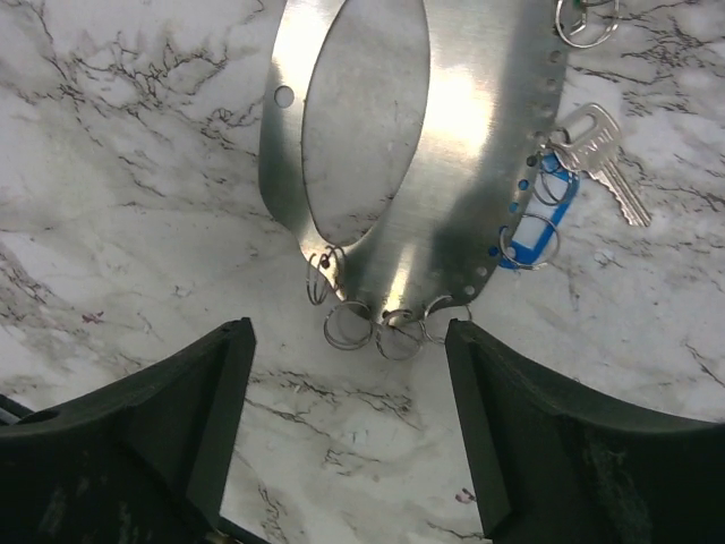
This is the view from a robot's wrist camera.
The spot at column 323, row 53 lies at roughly 7.3in from the camera.
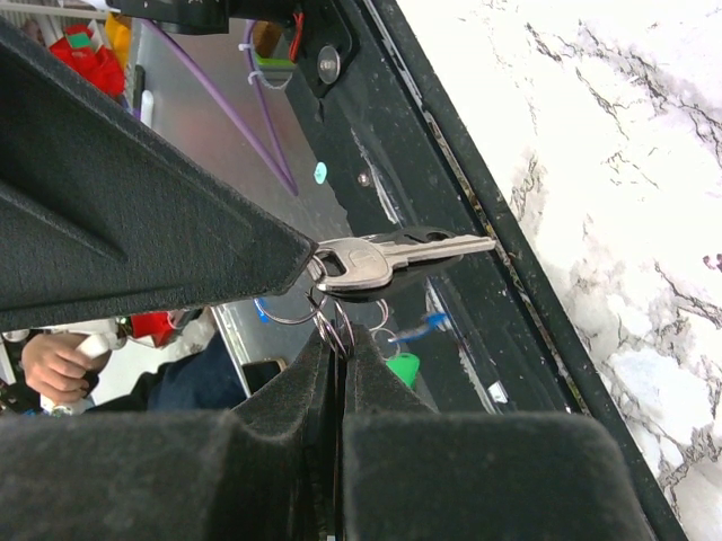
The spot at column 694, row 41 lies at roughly 7.7in from the camera.
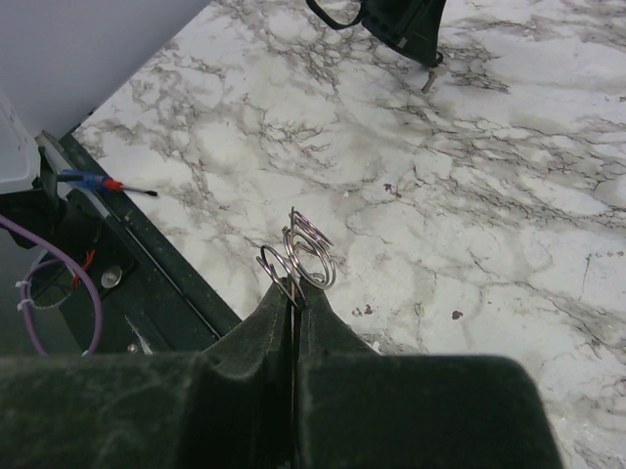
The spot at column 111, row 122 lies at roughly 24.5in from the camera.
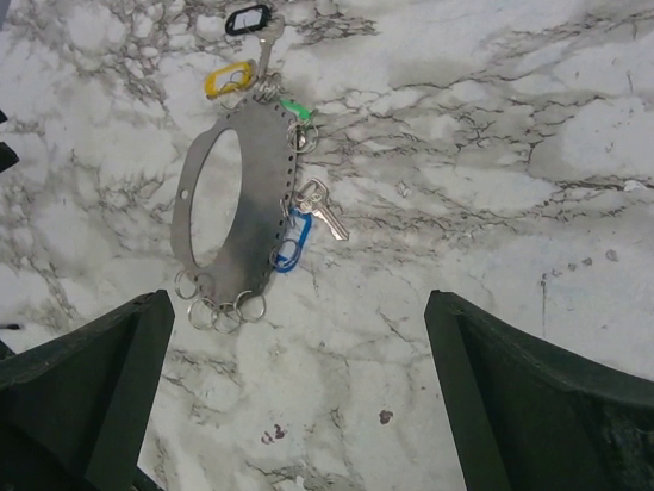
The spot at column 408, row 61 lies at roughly 12.3in from the camera.
